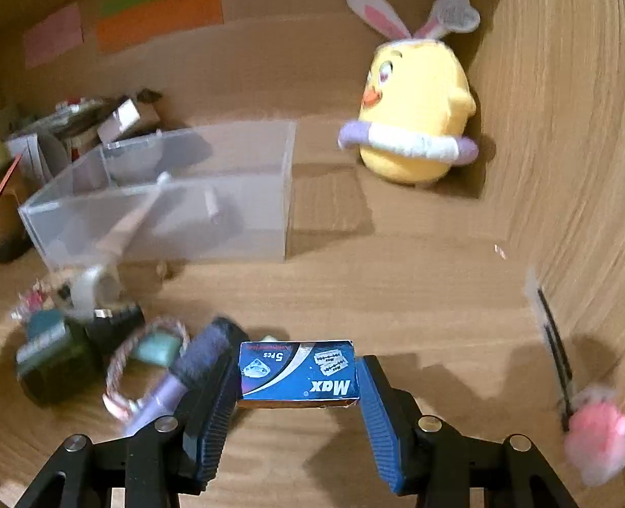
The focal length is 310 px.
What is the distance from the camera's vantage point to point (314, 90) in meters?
0.413

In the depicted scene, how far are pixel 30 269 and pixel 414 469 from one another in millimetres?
397

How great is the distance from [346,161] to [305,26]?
20.8 cm

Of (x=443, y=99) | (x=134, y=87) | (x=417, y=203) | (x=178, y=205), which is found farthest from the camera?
(x=134, y=87)

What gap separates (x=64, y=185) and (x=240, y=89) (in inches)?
10.84

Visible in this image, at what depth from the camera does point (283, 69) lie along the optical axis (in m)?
0.393

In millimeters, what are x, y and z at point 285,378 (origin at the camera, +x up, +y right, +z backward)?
(-43, -9, -103)

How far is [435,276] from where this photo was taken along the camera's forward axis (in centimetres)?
23.4

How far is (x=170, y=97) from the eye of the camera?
407mm

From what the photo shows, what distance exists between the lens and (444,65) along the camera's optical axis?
0.264 metres

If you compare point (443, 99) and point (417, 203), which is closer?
point (443, 99)

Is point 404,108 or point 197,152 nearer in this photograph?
point 404,108

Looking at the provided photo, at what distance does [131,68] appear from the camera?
1.207 ft

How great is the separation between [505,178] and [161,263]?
339mm

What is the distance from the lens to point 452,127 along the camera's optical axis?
287 millimetres

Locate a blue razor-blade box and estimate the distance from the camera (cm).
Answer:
(296, 370), 10.5 cm

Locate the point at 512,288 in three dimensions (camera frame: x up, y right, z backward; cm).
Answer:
(-2.4, 16.6, -22.1)

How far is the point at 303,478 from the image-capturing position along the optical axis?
0.393 ft
